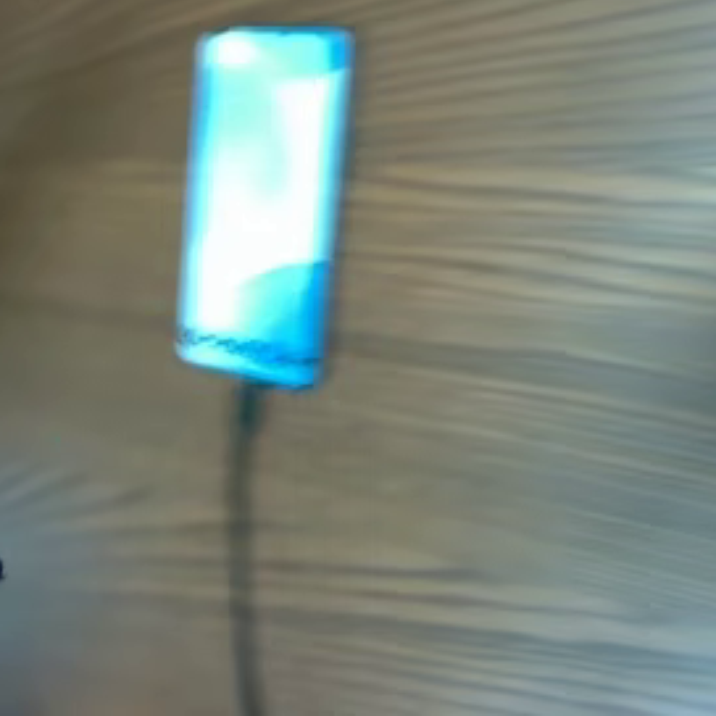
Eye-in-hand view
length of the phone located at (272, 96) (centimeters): 16
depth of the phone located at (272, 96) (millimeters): 380
